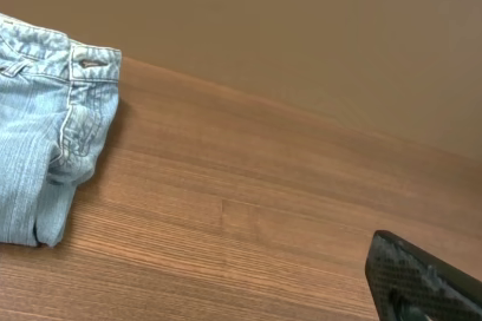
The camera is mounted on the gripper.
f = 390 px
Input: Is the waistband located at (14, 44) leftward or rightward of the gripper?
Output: left
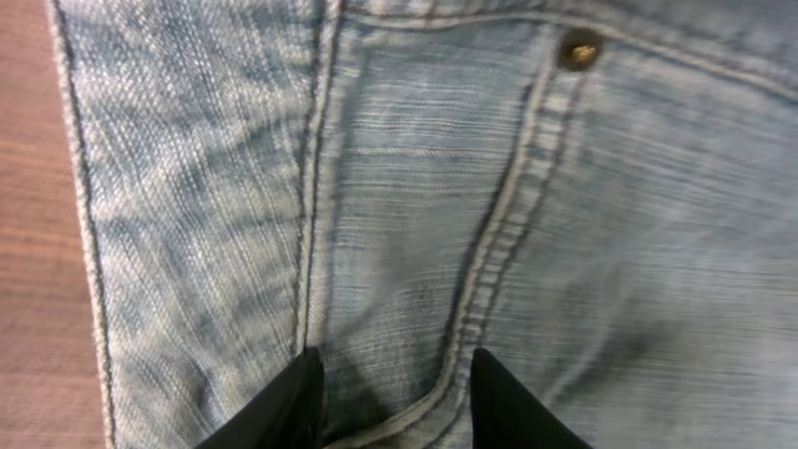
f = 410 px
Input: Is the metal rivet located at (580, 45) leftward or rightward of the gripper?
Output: right
